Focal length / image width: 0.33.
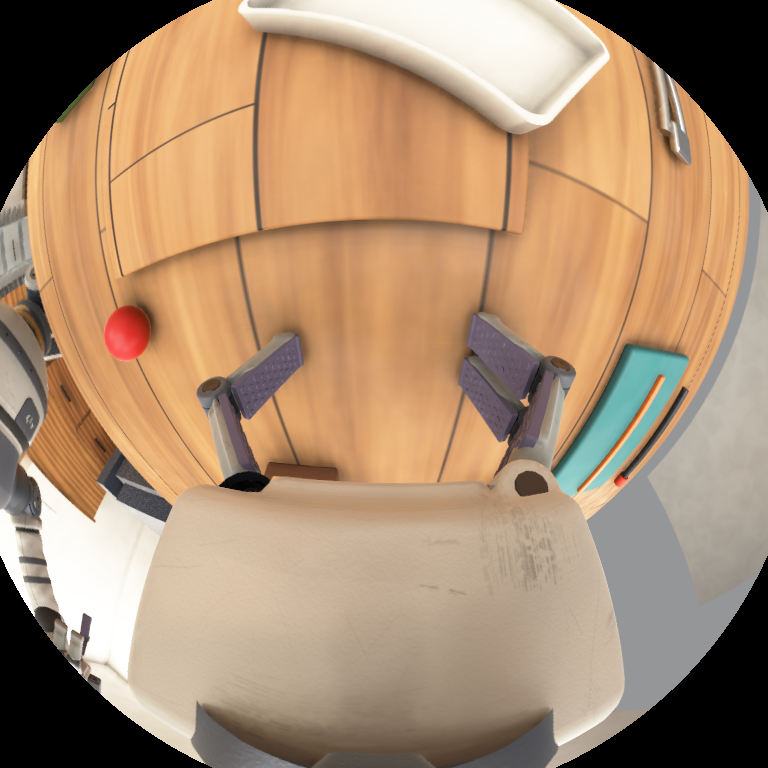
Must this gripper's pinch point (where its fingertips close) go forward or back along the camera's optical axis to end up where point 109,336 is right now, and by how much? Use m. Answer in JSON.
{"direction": "back", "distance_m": 0.047}

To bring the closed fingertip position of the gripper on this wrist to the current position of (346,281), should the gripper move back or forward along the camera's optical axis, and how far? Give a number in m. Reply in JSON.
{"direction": "back", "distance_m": 0.019}

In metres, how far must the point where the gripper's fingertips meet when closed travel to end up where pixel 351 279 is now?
0.039

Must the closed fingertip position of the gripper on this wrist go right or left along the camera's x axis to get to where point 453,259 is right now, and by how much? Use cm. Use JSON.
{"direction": "right", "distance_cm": 3.3}

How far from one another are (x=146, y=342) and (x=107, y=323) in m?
0.031

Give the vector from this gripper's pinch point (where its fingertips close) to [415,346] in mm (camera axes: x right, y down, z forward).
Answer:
(18, -2, 3)

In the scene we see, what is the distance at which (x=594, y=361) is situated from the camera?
0.138 metres

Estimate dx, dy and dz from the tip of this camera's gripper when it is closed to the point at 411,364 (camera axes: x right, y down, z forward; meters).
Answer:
(0.016, 0.007, 0.010)

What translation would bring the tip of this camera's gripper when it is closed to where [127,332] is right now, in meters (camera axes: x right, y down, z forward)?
(-0.146, -0.012, -0.039)

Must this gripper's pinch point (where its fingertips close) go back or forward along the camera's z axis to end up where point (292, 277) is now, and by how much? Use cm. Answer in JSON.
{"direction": "back", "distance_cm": 2.1}

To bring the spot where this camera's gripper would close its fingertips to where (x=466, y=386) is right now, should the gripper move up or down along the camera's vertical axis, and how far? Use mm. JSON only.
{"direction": "down", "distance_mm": 19}

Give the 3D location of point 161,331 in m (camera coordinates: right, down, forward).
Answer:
(-0.145, -0.034, 0.118)

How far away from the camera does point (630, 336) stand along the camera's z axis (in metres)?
0.124

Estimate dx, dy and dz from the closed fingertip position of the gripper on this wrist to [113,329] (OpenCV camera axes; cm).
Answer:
(-15.4, -1.3, -4.6)

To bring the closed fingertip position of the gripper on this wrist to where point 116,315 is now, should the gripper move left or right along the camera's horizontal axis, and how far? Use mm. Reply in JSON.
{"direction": "left", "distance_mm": 155}

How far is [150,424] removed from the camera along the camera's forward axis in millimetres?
172

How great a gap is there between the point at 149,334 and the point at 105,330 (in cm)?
3.2

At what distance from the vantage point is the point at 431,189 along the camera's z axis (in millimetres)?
75

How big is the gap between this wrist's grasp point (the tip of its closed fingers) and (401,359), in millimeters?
14

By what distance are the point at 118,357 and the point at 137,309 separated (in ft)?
0.104
